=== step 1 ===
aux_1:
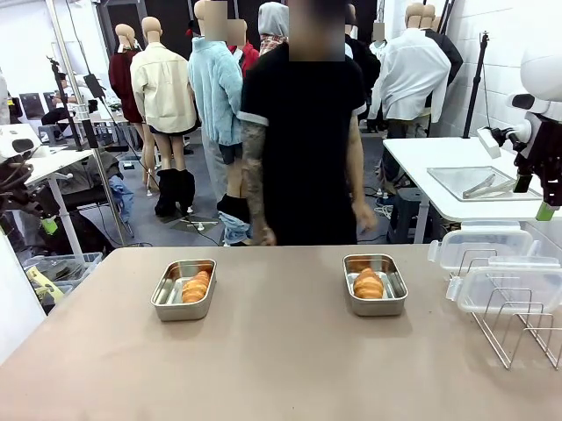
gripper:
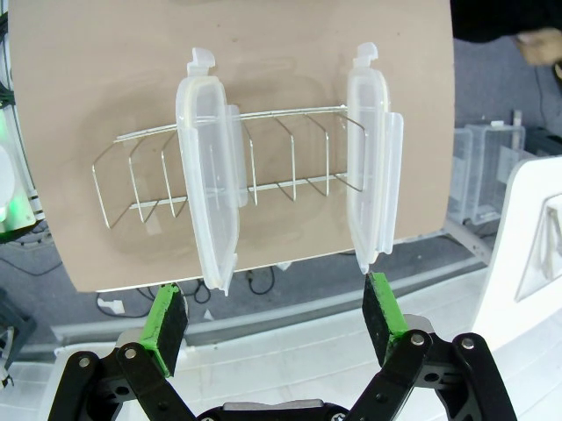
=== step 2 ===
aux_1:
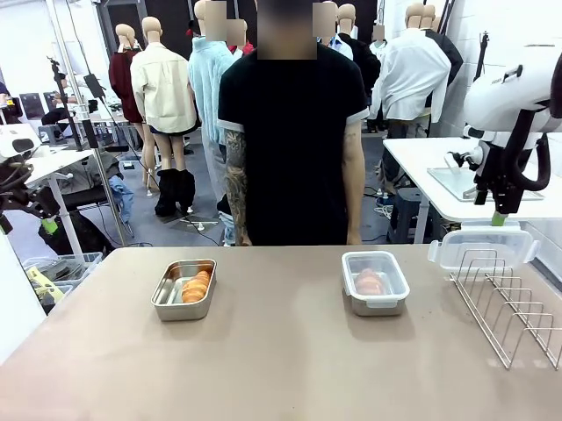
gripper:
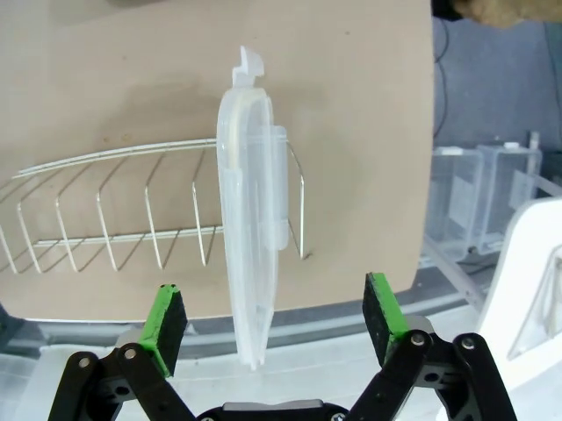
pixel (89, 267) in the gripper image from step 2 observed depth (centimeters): 32
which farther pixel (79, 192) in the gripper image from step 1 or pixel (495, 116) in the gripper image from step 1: pixel (495, 116) in the gripper image from step 1
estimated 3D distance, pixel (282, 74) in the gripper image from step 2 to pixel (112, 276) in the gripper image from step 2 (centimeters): 29
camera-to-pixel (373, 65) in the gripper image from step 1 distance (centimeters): 36
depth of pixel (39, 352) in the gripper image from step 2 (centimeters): 140
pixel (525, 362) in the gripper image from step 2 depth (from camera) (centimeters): 57
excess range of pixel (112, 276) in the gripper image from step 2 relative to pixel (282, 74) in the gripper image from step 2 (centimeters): 6
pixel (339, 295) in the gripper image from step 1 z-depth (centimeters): 171
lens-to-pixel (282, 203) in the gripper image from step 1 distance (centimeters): 41
